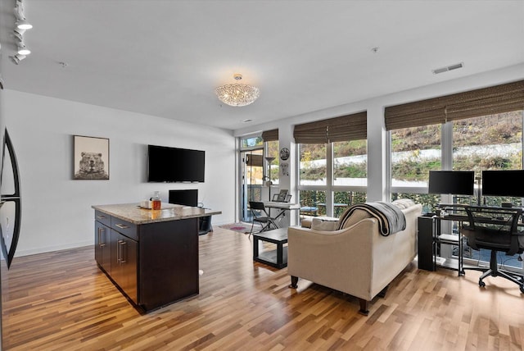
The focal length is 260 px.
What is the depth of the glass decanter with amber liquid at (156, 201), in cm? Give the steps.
Opposite edges: (156, 191), (156, 210)
True size ≈ 22.1 cm
Size in the image = 210 − 191 = 19 px
Distance from the camera = focal length × true size / size in the image = 260 × 22.1 / 19 = 302.4 cm
